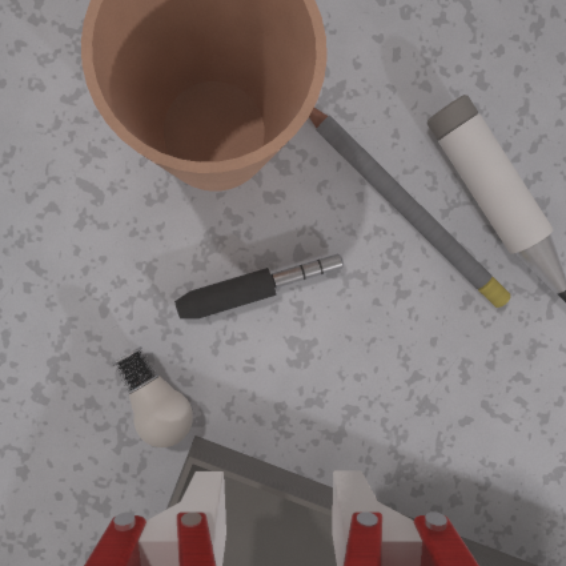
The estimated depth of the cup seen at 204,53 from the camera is 8.3 inches.
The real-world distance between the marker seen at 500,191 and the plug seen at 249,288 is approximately 4.2 inches.
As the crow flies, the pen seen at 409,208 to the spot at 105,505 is 6.9 inches.
